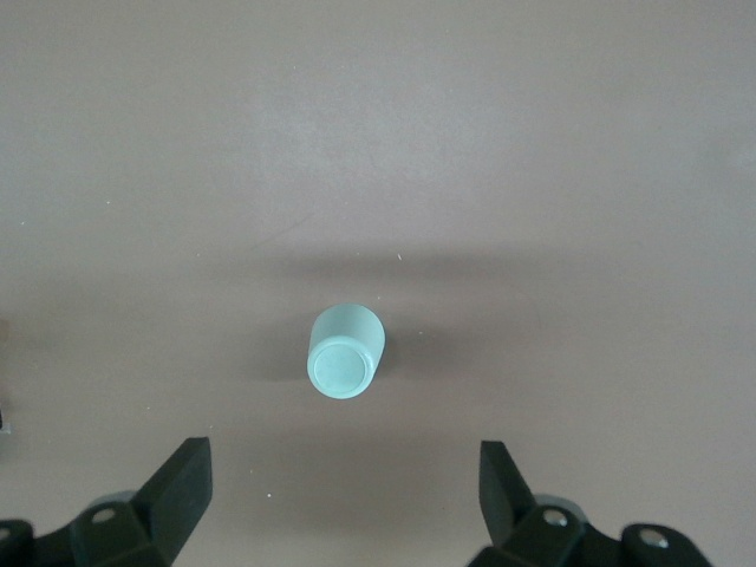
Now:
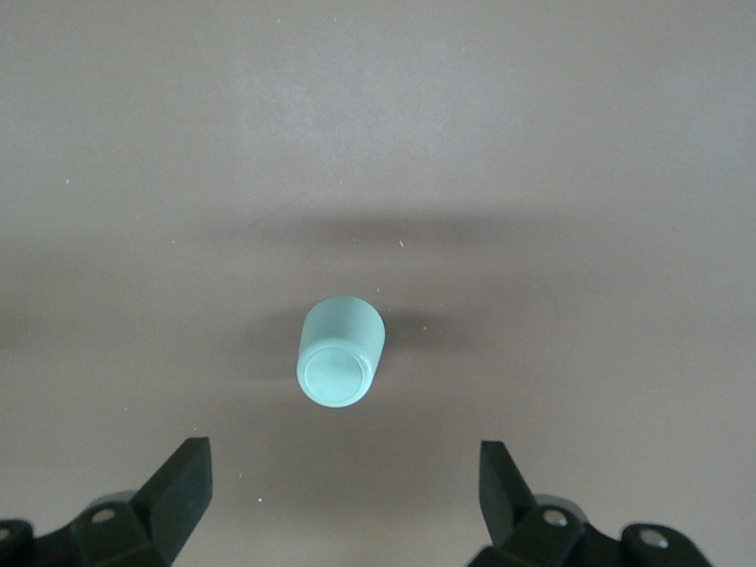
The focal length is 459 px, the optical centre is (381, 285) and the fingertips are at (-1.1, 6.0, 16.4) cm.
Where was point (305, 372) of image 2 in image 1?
[315, 366]
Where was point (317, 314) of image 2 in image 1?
[325, 317]
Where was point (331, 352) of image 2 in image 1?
[338, 348]
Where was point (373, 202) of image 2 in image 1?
[375, 221]
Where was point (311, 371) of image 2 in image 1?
[320, 365]
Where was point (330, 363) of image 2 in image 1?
[337, 358]
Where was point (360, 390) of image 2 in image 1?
[363, 382]
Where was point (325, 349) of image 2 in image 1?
[333, 345]
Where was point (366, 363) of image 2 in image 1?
[369, 359]
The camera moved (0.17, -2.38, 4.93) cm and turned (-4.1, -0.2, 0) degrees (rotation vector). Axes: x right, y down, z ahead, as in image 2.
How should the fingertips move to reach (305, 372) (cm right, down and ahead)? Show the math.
In image 1: (315, 366)
Lens distortion: small
Corrected for the turn = (315, 366) rotated by (4.1, 0.2, 0) degrees = (317, 332)
Parallax in y = 332 - 372 = -40 px
Pixels from centre = 332 - 285 = 47 px
Depth = (focal length * move down - pixels from centre * move ahead) / parallax = (459 * (-2.38) - 47 * 4.93) / (-40) = (-1092.42 - 231.71) / (-40) = -1324.13 / (-40) = 33.1 cm
Right of the camera = (x - centre x) * depth / focal length = (305 - 381) * 33.1 / 459 = -5.5 cm
Down from the camera = (y - centre y) * depth / focal length = (372 - 285) * 33.1 / 459 = 6.3 cm
From the fingertips = (right, down, depth) - fingertips = (-5.5, 6.3, 33.1) - (-1.1, 6.0, 16.4) = (-4.4, 0.3, 16.7) cm
Between the fingers? no
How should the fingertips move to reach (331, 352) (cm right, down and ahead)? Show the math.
In image 1: (338, 348)
Lens distortion: small
Corrected for the turn = (338, 348) rotated by (4.1, 0.2, 0) degrees = (340, 315)
Parallax in y = 315 - 352 = -37 px
Pixels from centre = 315 - 285 = 30 px
Depth = (focal length * move down - pixels from centre * move ahead) / parallax = (459 * (-2.38) - 30 * 4.93) / (-37) = (-1092.42 - 147.9) / (-37) = -1240.32 / (-37) = 33.5 cm
Right of the camera = (x - centre x) * depth / focal length = (331 - 381) * 33.5 / 459 = -3.6 cm
Down from the camera = (y - centre y) * depth / focal length = (352 - 285) * 33.5 / 459 = 4.9 cm
From the fingertips = (right, down, depth) - fingertips = (-3.6, 4.9, 33.5) - (-1.1, 6.0, 16.4) = (-2.5, -1.1, 17.1) cm
Between the fingers? no
